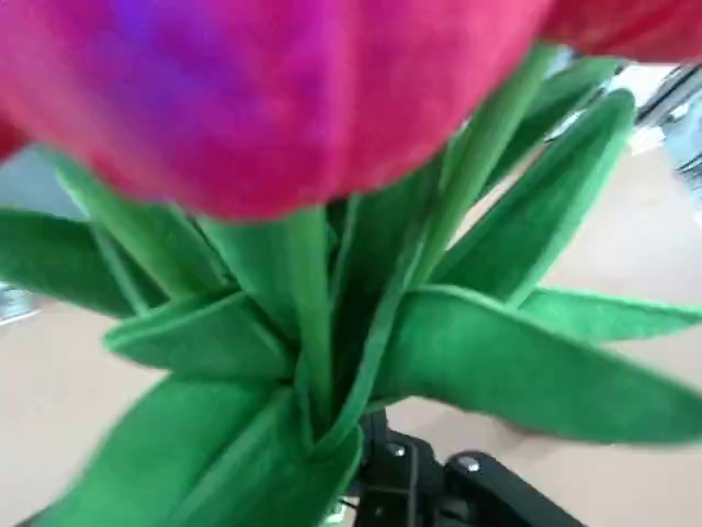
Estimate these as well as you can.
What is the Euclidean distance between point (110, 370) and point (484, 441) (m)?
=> The distance is about 0.585 m.
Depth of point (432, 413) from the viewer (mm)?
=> Roughly 654 mm.
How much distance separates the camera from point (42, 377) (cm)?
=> 64.1 cm, roughly.
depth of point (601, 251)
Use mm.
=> 757 mm or so.
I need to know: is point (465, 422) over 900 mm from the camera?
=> No
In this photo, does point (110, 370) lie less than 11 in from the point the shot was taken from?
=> No
